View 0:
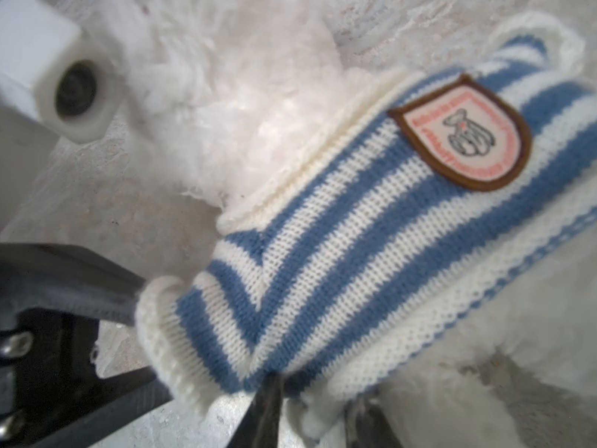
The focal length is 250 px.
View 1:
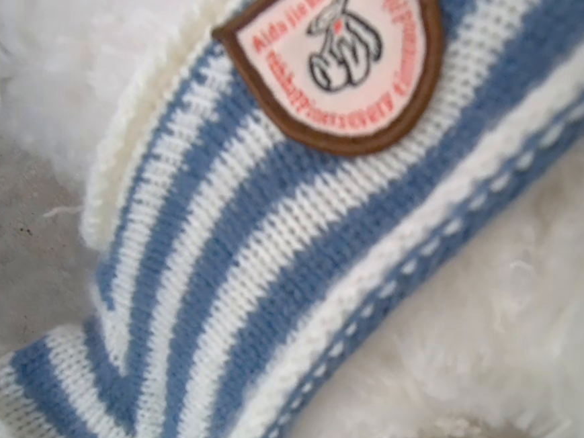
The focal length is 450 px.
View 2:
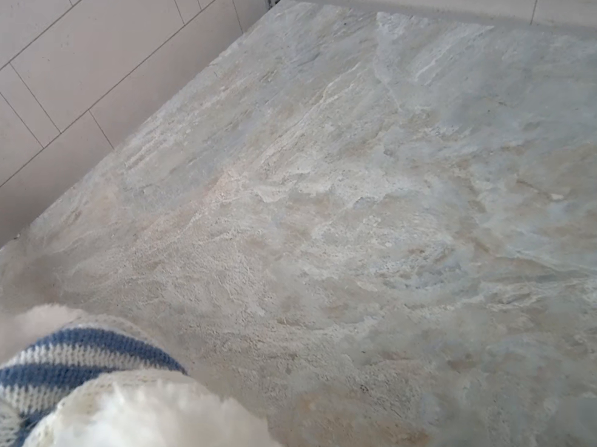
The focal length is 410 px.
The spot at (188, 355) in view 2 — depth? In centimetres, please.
37.3
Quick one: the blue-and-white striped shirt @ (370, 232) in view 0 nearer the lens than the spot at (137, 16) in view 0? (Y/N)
Y.
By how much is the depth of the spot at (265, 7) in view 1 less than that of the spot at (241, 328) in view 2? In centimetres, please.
30.2
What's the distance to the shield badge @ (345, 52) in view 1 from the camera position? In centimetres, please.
7.3
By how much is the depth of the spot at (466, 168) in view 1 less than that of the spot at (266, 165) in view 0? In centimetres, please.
2.9
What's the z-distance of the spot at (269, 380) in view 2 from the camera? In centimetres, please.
34.5
